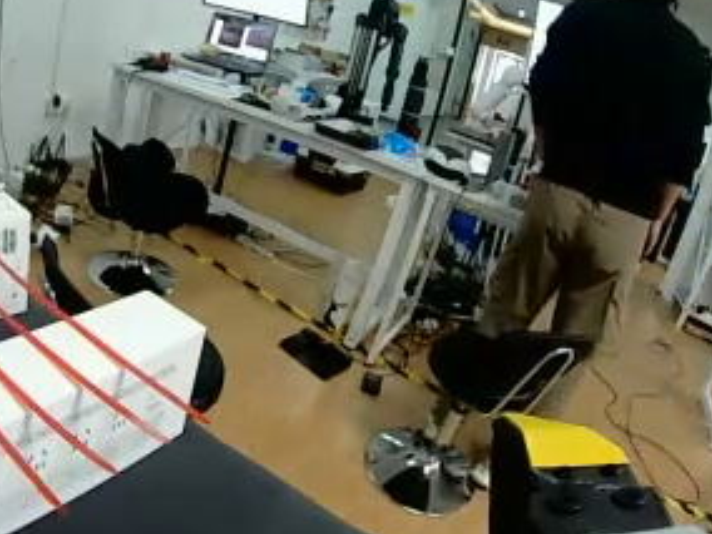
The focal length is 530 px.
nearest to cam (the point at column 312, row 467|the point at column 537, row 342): the point at column 537, row 342
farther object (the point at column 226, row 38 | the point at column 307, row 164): the point at column 307, row 164
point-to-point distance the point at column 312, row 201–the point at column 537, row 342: 8.8 ft
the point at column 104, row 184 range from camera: 5.4 ft
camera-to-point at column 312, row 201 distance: 11.9 ft
